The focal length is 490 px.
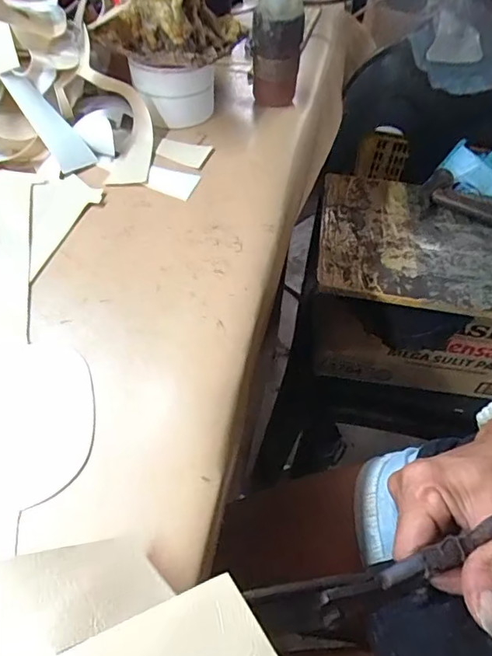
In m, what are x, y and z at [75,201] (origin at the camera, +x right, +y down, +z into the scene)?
(-0.146, -0.108, 0.410)

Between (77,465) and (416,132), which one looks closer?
(77,465)

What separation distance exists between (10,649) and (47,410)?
14.7cm

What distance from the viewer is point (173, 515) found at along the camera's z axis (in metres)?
0.250

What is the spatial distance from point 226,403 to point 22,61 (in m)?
0.373

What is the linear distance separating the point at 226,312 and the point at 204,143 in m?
0.224

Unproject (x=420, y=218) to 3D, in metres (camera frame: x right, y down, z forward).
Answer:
(0.248, -0.157, 0.684)

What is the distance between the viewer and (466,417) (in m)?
0.728

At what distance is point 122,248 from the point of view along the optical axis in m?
0.378

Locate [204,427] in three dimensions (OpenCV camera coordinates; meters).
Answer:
(-0.024, 0.057, 0.283)

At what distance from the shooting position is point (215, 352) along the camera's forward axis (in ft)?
1.033

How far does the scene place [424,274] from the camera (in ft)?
1.942

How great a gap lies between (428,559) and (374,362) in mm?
485

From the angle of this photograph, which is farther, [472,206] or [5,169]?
[472,206]

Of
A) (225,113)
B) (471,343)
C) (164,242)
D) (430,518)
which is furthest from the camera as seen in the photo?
(471,343)

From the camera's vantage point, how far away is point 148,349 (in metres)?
0.317

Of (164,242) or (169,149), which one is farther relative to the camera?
(169,149)

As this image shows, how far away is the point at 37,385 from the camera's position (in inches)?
11.74

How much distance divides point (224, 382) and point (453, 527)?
0.478ft

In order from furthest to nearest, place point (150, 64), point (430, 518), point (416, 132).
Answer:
point (416, 132)
point (150, 64)
point (430, 518)

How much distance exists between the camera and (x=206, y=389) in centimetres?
29.9

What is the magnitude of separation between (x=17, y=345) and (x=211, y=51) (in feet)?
1.084

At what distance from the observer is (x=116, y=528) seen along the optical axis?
0.244 m
